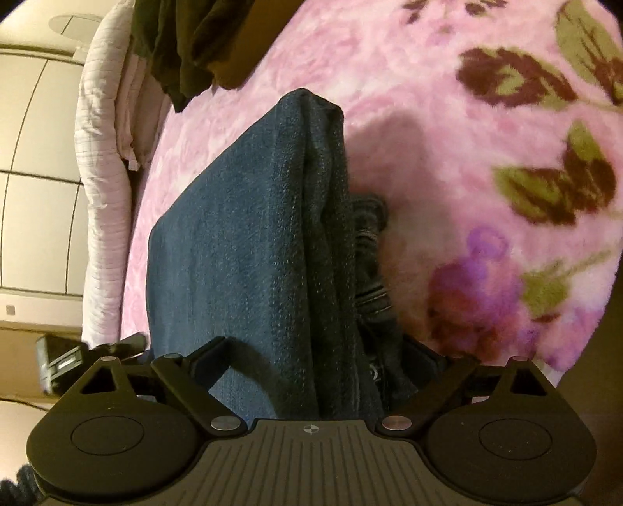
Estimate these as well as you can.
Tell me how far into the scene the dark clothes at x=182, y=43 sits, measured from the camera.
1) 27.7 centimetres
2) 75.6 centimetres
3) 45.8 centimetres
1
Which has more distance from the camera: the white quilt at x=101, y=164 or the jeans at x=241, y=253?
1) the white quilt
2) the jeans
1
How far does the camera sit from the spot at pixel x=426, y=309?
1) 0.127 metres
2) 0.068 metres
1
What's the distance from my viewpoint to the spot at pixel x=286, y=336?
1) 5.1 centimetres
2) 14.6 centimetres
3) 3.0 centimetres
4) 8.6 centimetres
4
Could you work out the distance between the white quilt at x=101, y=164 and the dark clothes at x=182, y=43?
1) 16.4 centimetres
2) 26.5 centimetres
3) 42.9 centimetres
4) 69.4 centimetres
3
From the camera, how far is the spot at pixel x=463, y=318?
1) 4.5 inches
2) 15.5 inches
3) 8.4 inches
1
